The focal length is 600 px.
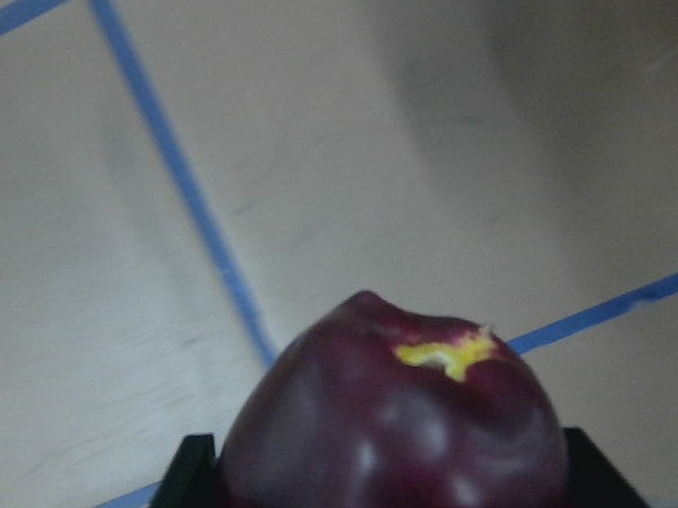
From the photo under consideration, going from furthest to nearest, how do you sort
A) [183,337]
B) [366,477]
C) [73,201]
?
[183,337] → [73,201] → [366,477]

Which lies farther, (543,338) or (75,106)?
(543,338)

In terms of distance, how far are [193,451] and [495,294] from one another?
192mm

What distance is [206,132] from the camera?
0.886ft

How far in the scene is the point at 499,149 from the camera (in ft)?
0.90

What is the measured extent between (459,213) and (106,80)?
0.561 feet

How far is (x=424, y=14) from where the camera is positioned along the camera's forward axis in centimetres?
25.5

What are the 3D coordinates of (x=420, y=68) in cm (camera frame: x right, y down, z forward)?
(3.6, -8.2, 26.2)

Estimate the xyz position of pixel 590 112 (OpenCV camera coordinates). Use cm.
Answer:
(11.4, -6.4, 26.8)

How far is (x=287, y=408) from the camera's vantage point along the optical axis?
133 millimetres

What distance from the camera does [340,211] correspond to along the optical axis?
28.1cm

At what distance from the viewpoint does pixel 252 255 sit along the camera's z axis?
287 mm

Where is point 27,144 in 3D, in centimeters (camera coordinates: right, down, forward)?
(-14.2, -5.0, 27.1)

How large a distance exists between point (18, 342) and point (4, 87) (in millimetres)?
124

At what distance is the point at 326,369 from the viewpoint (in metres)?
0.13

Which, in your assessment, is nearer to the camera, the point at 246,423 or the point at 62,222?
the point at 246,423

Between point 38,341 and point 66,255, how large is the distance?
0.160 feet

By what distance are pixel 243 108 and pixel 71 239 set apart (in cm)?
10.4

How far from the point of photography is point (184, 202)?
0.917 feet

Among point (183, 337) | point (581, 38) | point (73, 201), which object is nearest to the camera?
point (581, 38)

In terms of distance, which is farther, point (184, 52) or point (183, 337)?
point (183, 337)

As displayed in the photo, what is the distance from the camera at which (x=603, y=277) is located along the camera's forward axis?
11.47 inches

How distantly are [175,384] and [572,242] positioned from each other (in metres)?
0.21
